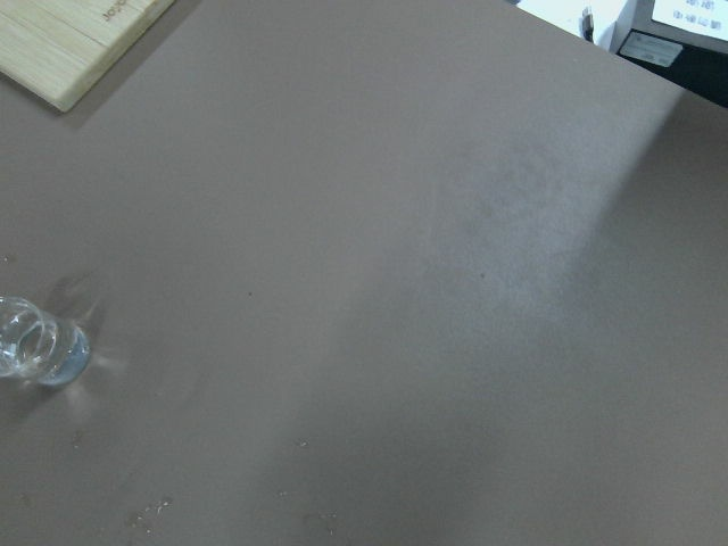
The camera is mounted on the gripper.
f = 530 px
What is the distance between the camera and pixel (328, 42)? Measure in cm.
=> ~46.4 centimeters
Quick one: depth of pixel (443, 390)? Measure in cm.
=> ~36.9 centimeters
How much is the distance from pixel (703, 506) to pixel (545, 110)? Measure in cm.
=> ~31.3 centimeters
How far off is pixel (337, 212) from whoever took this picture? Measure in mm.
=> ~413 millimeters
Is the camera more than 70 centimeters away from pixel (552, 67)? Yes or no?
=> No
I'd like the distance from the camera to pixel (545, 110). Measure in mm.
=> ~439 millimeters
